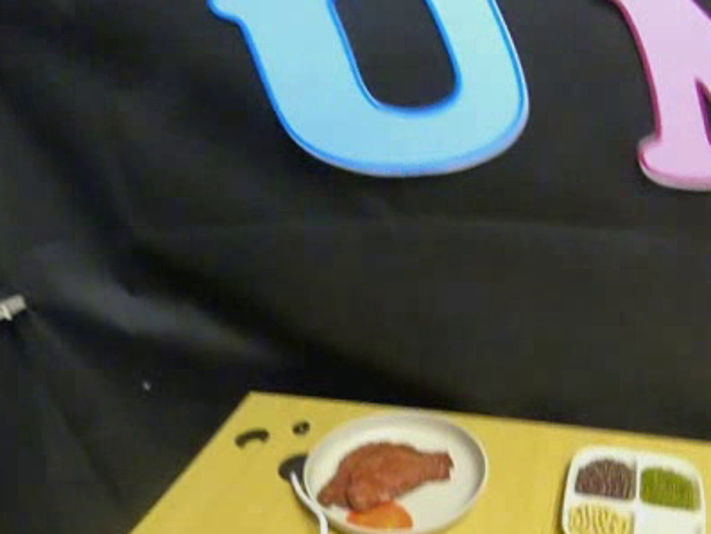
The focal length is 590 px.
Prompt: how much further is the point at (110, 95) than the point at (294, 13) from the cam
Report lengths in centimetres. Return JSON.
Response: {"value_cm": 9.9}

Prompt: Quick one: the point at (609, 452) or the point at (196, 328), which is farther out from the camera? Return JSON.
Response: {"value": "point at (196, 328)"}

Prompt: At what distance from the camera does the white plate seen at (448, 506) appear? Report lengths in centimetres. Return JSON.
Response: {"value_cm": 56.6}

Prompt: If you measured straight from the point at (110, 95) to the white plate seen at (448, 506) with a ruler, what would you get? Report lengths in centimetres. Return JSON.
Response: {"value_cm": 69.8}

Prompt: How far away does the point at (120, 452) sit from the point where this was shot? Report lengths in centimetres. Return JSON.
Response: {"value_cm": 92.8}

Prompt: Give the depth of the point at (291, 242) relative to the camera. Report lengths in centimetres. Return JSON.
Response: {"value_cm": 74.8}

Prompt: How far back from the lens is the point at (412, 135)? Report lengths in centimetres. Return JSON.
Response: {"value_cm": 64.5}

